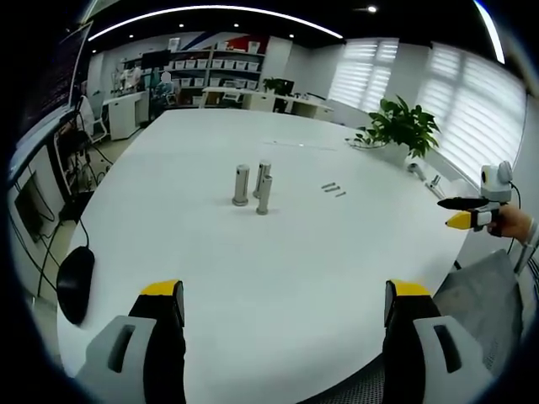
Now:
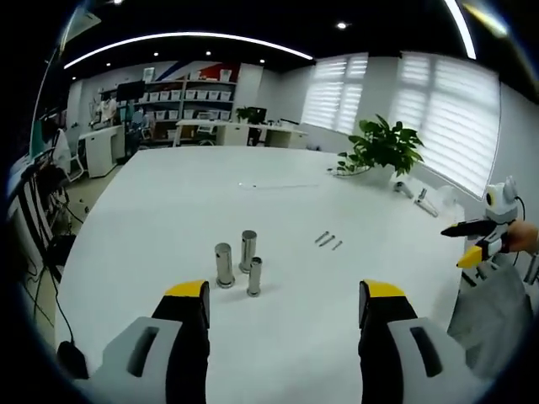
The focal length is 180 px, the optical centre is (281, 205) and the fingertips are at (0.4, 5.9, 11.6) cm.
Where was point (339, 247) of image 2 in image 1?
[343, 196]
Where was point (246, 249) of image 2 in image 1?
[261, 175]
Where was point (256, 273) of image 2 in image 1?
[265, 192]
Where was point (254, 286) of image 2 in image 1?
[263, 205]
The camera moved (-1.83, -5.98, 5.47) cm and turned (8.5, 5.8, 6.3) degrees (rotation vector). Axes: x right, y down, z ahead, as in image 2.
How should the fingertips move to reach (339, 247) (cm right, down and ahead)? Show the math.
Same point in image 1: (343, 196)
Lens distortion: too large to triangulate
Estimated depth ≈ 33.9 cm
Right of the camera ≈ 11.6 cm
Down from the camera ≈ 8.3 cm
Offset = (right, down, depth) − fingertips = (11.6, 8.3, 33.9) − (0.4, 5.9, 11.6) = (11.2, 2.4, 22.3) cm
Is that point where the fingertips would close? no
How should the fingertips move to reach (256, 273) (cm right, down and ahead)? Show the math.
Same point in image 1: (265, 192)
Lens distortion: too large to triangulate
Estimated depth ≈ 19.3 cm
Right of the camera ≈ -2.8 cm
Down from the camera ≈ 7.7 cm
Offset = (right, down, depth) − fingertips = (-2.8, 7.7, 19.3) − (0.4, 5.9, 11.6) = (-3.2, 1.8, 7.7) cm
Is that point where the fingertips would close? no
